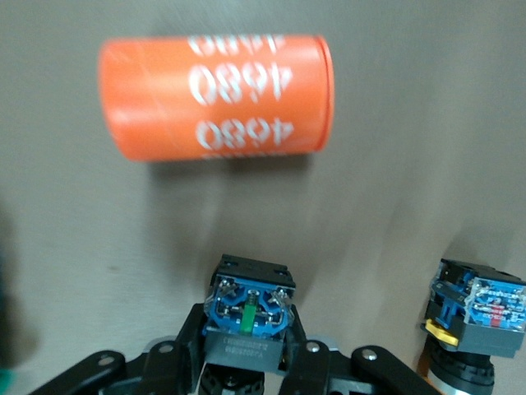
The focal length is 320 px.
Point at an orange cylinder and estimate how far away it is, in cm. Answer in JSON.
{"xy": [203, 96], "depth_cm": 11.2}
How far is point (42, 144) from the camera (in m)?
0.148
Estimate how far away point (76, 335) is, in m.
0.162
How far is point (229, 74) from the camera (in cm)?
11.2
